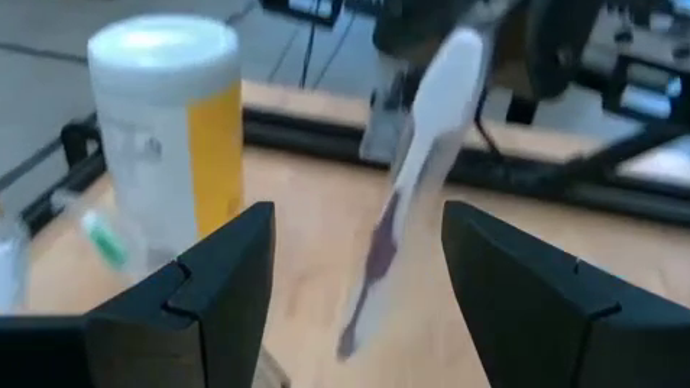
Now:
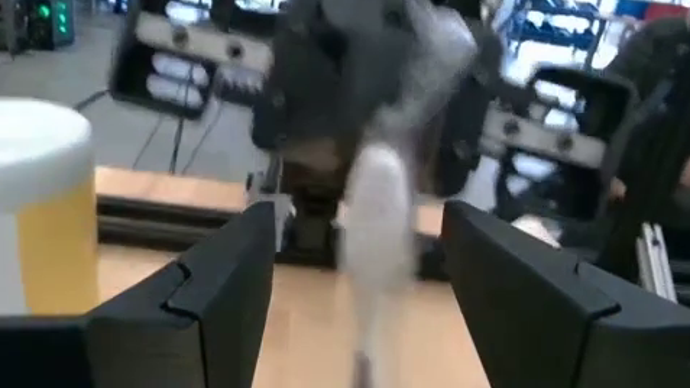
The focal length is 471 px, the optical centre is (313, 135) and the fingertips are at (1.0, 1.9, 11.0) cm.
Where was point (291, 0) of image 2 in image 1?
out of view
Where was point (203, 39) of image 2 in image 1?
out of view
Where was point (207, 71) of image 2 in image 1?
out of view
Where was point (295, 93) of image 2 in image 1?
[410, 2]
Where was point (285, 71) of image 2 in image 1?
out of view
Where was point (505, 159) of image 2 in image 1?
[617, 67]
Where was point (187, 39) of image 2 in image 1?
out of view
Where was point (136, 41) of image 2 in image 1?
out of view
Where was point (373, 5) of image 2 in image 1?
out of view
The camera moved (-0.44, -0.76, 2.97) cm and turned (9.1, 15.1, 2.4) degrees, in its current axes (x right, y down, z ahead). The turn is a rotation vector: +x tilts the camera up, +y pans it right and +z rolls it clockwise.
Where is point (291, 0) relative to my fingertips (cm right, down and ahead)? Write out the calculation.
Match in image 1: out of view, so can't triangulate
Estimated depth ~ 15.4 cm
Right of the camera = (x - centre x) * depth / focal length = (291 - 313) * 15.4 / 471 = -0.7 cm
Down from the camera = (y - centre y) * depth / focal length = (0 - 135) * 15.4 / 471 = -4.4 cm
From the fingertips = (right, down, depth) - fingertips = (-0.7, -4.4, 15.4) - (1.0, 1.9, 11.0) = (-1.7, -6.3, 4.4) cm
Between the fingers? no
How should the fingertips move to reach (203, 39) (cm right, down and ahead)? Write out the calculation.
Match in image 1: out of view, so can't triangulate
Estimated depth ~ 17.0 cm
Right of the camera = (x - centre x) * depth / focal length = (203 - 313) * 17.0 / 471 = -4.0 cm
Down from the camera = (y - centre y) * depth / focal length = (39 - 135) * 17.0 / 471 = -3.5 cm
From the fingertips = (right, down, depth) - fingertips = (-4.0, -3.5, 17.0) - (1.0, 1.9, 11.0) = (-5.0, -5.4, 6.0) cm
Between the fingers? no
